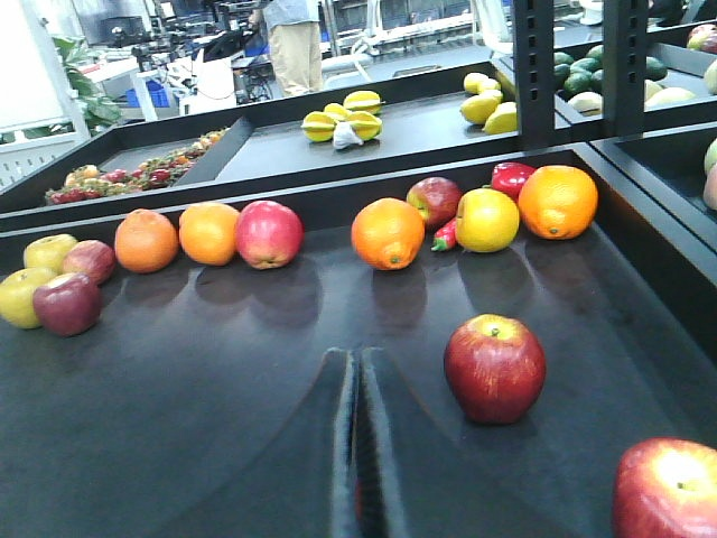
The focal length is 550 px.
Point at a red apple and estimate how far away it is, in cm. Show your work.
Location: (494, 358)
Edge pixels: (495, 315), (495, 423)
Apparent size = 423 - 315 = 108 px
Real size: about 8.4 cm
Depth = focal length * real size / apparent size = 550 * 8.4 / 108 = 42.8 cm
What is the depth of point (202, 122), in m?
1.680
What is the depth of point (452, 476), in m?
0.071
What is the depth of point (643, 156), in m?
0.806
